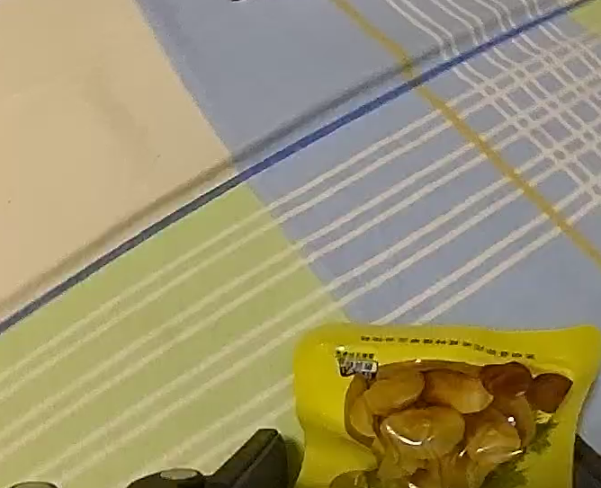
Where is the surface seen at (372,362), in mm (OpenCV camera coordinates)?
(17, 29, 162)

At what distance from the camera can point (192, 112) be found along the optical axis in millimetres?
236

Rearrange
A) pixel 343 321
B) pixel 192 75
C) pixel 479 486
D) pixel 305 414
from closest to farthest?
1. pixel 479 486
2. pixel 305 414
3. pixel 343 321
4. pixel 192 75

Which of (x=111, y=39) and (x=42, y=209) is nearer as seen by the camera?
(x=42, y=209)

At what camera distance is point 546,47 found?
0.23 meters

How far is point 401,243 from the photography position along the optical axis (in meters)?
0.20

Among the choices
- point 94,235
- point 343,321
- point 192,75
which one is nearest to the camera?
point 343,321

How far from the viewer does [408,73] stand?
0.23 metres

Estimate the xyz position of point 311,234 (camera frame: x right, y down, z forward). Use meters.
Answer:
(0.003, -0.003, 0.205)

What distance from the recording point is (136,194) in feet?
0.72

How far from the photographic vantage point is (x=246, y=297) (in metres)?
0.20

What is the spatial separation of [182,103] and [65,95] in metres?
0.05

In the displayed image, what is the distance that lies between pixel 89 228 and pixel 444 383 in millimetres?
128

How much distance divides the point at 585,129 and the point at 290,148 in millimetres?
101

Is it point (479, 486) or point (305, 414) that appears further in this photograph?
point (305, 414)

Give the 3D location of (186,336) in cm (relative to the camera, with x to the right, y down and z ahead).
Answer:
(-3.3, 2.6, 19.2)

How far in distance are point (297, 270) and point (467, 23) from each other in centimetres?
12.1

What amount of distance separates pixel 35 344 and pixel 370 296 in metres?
0.10

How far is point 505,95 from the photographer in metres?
0.22

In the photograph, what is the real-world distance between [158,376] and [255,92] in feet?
0.35

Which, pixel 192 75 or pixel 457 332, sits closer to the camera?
pixel 457 332

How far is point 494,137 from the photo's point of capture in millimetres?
215

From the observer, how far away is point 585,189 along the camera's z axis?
0.20 m
